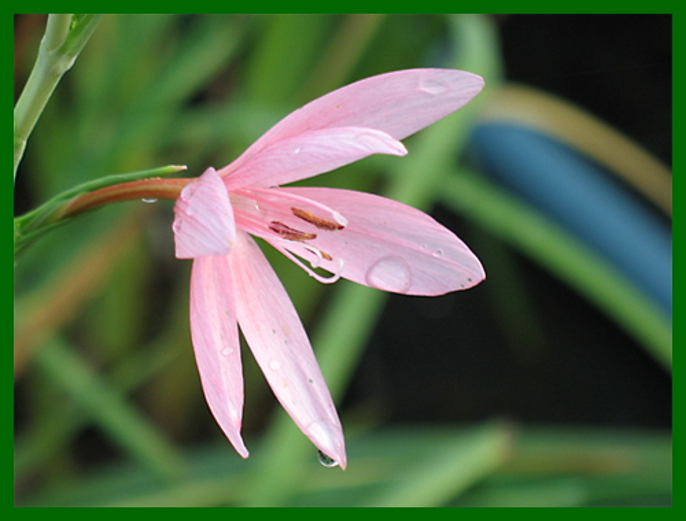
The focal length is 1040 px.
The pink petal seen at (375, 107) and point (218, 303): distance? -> 3.1 cm
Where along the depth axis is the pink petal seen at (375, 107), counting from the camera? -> 12.9 cm
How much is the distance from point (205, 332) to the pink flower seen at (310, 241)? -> 1.8 cm
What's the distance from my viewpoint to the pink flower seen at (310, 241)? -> 13.5 cm
